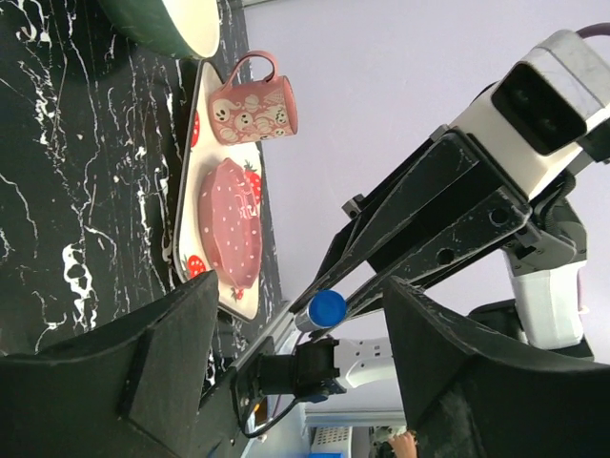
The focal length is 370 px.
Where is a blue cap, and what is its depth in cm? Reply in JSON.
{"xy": [327, 310], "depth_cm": 13.4}
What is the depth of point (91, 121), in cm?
31.6
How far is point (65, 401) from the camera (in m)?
0.053
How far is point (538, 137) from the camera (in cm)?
18.3
